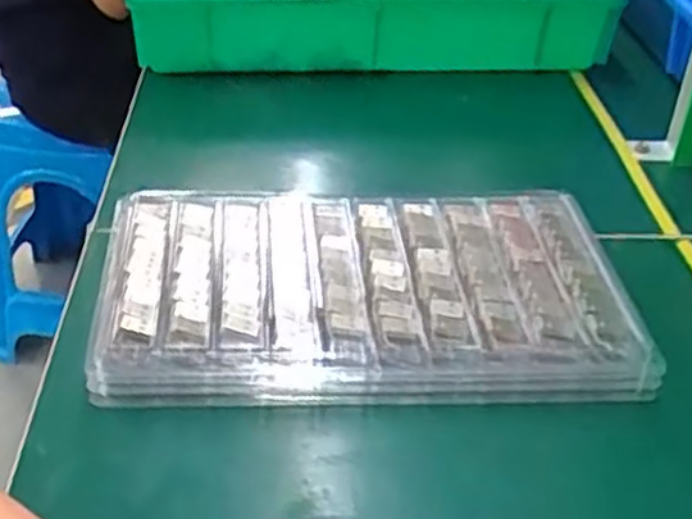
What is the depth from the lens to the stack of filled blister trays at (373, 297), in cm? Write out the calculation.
Edges: (86, 352), (660, 352)
Real span across the line of sight: about 33.8 cm
Span in the image = 660 - 86 = 574 px
Focal length: about 890 px
Depth = focal length * real span / span in the image = 890 * 33.8 / 574 = 52.4 cm
